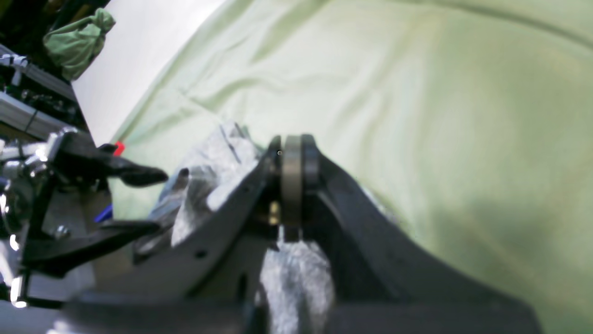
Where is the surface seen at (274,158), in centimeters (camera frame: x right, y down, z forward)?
(-0.9, -0.3, 9.9)

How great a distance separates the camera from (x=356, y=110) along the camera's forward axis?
25.5 centimetres

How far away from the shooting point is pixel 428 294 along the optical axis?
0.05 meters

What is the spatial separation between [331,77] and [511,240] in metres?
0.22

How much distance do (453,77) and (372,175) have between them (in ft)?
0.36

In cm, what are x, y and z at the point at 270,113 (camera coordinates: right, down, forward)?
(-3.3, -6.6, 31.5)

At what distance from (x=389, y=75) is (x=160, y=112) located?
39.5cm

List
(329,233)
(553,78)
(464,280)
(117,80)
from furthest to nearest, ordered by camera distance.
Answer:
(117,80), (553,78), (329,233), (464,280)

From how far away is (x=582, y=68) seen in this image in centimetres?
17.7

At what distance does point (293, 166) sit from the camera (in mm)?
91

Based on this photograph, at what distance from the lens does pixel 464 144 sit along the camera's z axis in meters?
0.19

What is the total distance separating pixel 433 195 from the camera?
190 millimetres

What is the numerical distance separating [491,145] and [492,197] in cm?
4.0

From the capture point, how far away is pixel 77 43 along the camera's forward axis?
840 millimetres

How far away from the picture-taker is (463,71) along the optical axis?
0.717ft

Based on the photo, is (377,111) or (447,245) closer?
(447,245)

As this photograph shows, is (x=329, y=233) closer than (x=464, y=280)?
No
